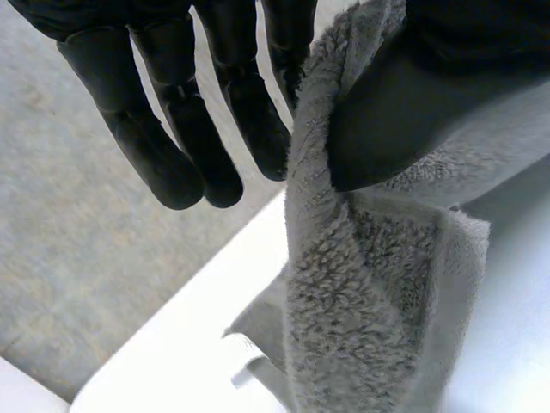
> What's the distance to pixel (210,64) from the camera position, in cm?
65.2 centimeters
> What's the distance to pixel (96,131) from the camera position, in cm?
58.0 centimeters
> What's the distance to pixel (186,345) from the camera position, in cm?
47.6 centimeters
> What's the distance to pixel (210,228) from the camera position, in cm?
67.3 centimeters
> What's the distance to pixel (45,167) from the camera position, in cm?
55.3 centimeters
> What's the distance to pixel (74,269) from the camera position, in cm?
58.0 centimeters
